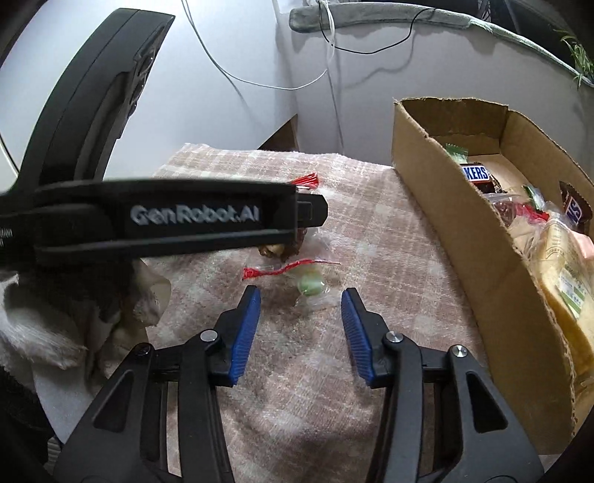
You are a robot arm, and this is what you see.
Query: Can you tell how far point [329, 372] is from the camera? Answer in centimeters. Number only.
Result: 10.2
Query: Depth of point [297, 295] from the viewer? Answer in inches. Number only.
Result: 5.2
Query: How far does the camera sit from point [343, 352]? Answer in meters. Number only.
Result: 0.107
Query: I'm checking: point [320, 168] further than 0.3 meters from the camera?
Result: Nope.
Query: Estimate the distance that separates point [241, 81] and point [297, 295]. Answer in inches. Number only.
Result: 17.9
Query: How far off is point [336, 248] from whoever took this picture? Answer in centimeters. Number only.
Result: 14.8
